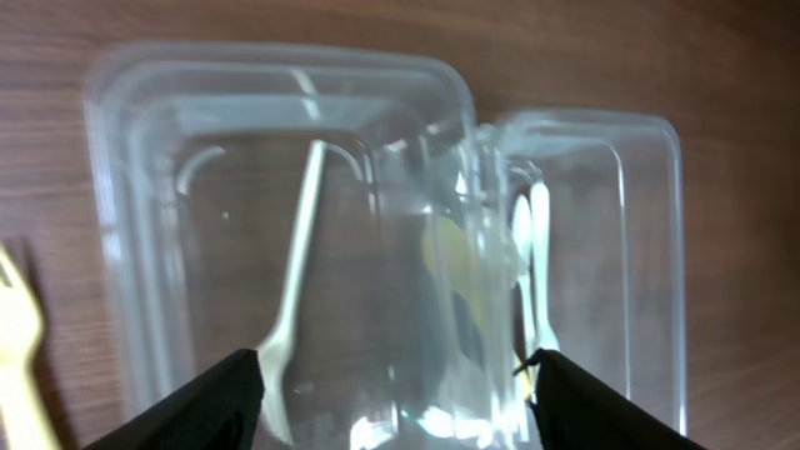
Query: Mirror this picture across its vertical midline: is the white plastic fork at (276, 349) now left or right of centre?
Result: right
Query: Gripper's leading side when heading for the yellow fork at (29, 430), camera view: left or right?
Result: left
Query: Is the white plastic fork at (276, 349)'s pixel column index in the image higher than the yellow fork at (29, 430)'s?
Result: yes
